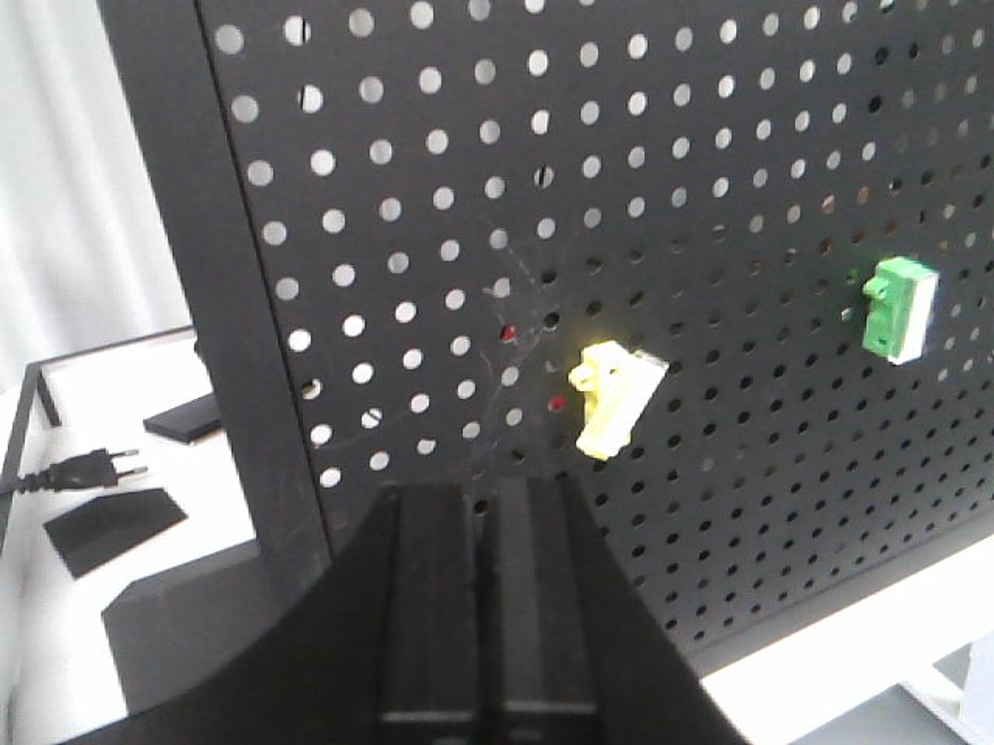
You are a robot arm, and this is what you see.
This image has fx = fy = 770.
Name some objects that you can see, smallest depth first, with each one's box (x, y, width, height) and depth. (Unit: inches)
- yellow plastic clip: [568, 340, 101, 121], 9.9 in
- black perforated board: [199, 0, 795, 653], 10.4 in
- black cable connector: [16, 449, 132, 45], 18.0 in

